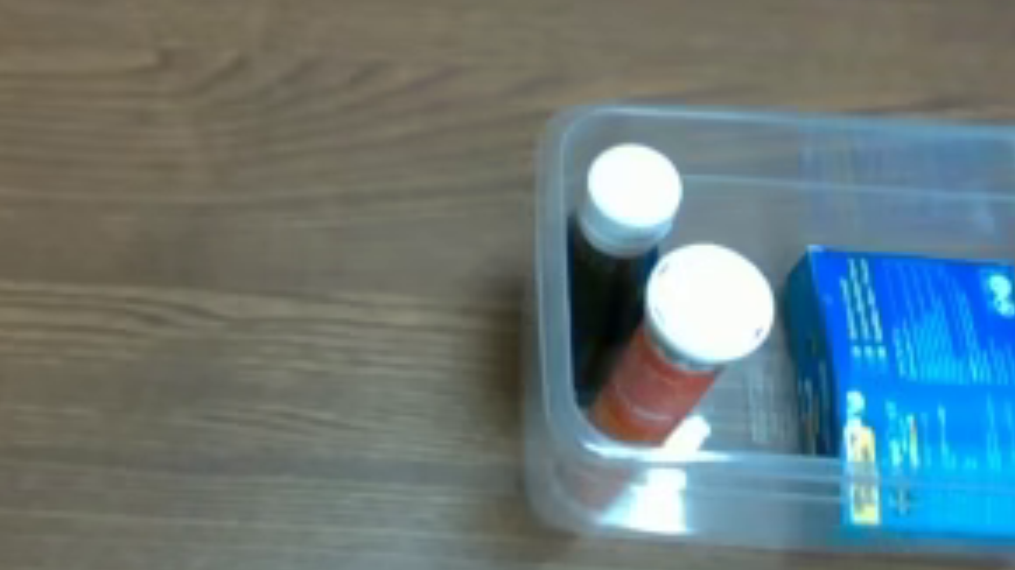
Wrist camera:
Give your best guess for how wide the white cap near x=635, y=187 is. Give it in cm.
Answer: About 2.6 centimeters
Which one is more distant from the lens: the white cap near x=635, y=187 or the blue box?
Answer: The blue box
